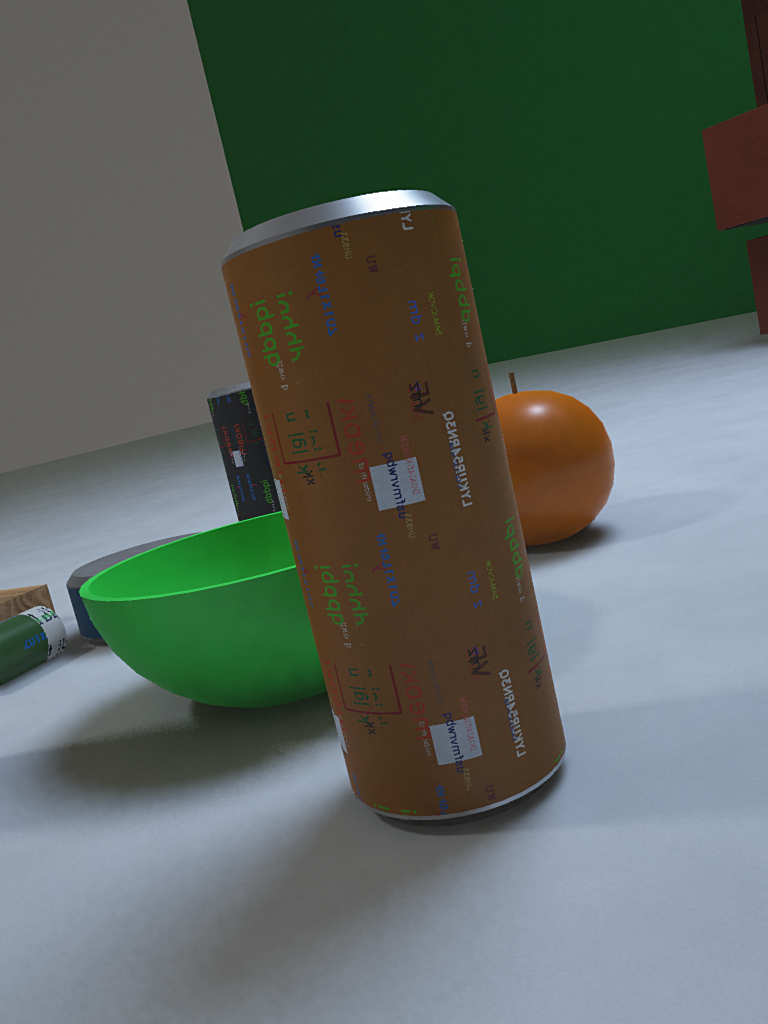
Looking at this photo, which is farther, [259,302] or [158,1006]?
[259,302]

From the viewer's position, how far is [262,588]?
0.251 metres

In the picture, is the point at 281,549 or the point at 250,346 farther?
the point at 281,549

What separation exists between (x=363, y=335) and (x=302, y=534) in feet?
0.149

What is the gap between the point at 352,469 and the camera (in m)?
0.178

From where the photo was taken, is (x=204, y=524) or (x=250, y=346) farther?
(x=204, y=524)

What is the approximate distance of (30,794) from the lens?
267mm

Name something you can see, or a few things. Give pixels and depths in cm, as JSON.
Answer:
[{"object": "battery", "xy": [29, 641], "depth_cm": 40.4}]

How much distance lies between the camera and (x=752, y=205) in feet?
3.903

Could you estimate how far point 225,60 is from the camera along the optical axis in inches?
192.79

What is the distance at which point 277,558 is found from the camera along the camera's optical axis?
370 mm

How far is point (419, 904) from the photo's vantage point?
16.9 cm

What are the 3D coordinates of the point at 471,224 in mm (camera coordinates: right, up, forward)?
(364, 1197, 3676)

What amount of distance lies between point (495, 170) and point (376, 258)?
3.584m

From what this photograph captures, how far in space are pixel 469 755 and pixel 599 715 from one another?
5.8cm

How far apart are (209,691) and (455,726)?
11.3cm

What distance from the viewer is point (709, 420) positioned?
70.5 centimetres

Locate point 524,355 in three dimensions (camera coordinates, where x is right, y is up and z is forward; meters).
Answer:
(0.579, 0.645, 3.637)
